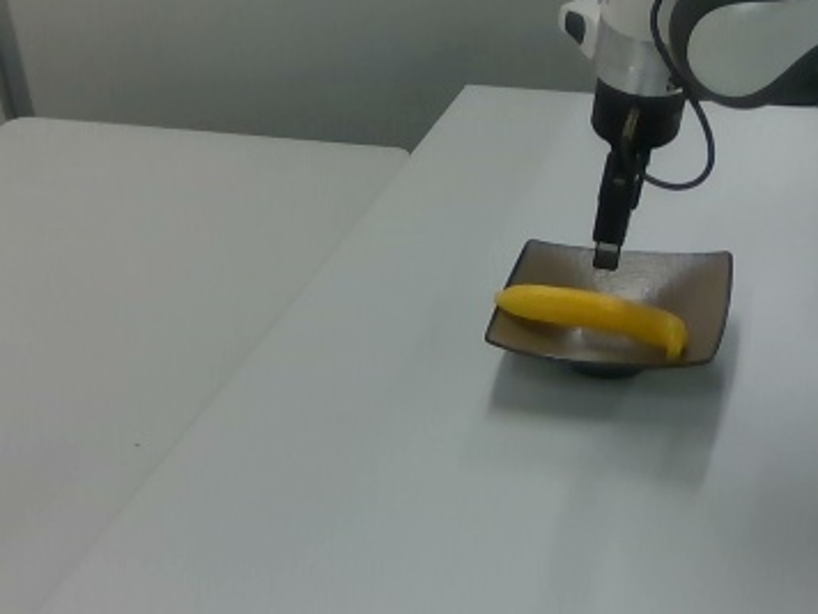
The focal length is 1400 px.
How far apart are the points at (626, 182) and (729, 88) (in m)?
0.18
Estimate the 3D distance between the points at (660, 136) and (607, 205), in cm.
7.0
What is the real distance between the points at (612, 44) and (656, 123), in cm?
7.8
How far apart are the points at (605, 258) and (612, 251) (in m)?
0.01
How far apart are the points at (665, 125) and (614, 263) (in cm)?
13.5
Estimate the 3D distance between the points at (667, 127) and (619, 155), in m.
0.04
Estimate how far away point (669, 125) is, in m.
1.15
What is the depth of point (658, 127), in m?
1.15
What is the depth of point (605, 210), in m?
1.17
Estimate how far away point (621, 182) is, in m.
1.16
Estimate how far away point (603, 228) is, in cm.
118.9
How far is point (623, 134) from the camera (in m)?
1.16
